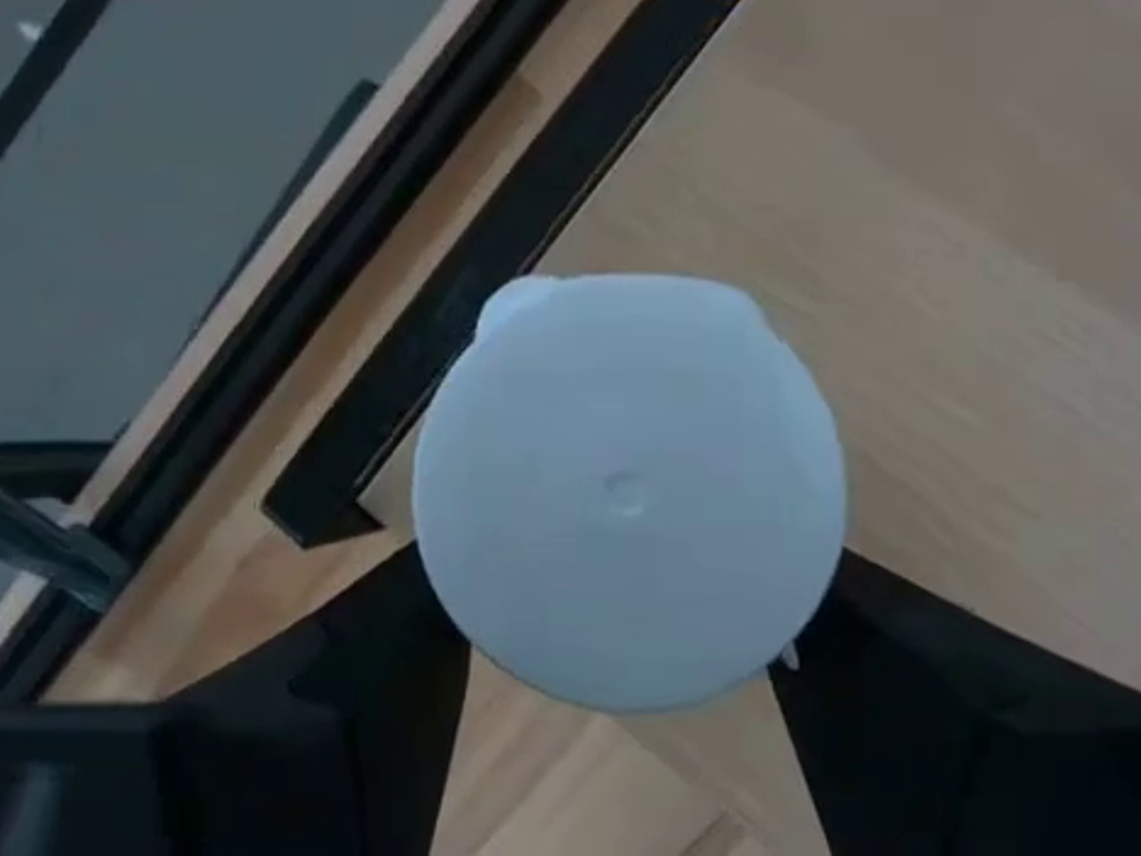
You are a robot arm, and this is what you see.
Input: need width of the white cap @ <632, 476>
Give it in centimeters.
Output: 3.8 centimeters
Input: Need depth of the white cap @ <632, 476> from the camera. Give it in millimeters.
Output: 69 millimeters
